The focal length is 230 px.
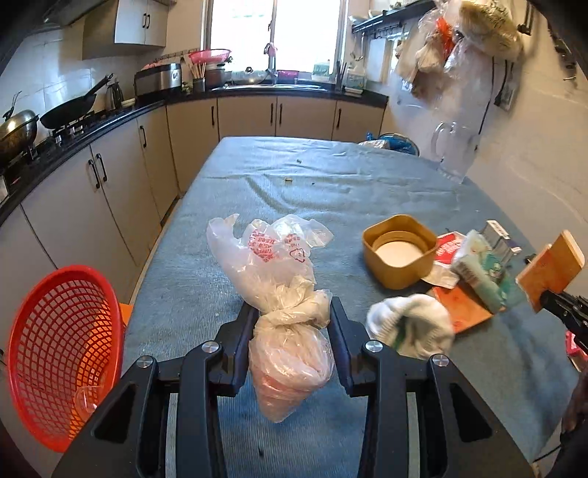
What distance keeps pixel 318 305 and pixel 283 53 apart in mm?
2015

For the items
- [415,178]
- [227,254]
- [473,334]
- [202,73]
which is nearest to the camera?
[227,254]

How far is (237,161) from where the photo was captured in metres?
0.380

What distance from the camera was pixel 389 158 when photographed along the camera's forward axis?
0.485 metres

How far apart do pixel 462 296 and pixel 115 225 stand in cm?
115.0

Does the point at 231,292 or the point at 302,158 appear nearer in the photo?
the point at 231,292

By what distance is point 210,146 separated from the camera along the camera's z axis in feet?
4.352

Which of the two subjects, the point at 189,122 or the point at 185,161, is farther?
the point at 185,161

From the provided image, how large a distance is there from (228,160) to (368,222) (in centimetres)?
27.0

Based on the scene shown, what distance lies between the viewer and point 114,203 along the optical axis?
766 mm

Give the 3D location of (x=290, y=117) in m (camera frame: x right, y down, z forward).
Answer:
(-0.011, -0.791, 1.244)

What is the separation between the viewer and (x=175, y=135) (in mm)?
1232

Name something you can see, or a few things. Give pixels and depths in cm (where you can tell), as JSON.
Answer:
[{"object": "square mustard-yellow container", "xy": [399, 250], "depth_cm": 21.2}, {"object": "balled white sock", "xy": [410, 325], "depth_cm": 12.7}, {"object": "grey-blue tablecloth", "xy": [331, 184], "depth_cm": 34.0}, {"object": "knotted plastic bag", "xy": [285, 316], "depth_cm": 9.6}, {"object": "teal packet", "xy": [485, 274]}, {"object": "red mesh basket", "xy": [59, 349]}]

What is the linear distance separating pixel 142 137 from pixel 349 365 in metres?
1.323

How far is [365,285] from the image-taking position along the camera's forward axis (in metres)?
0.198

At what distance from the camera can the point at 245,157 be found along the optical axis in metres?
0.395

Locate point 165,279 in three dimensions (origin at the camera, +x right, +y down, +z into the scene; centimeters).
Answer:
(-11.6, 3.2, 18.0)

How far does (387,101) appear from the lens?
3.781 ft
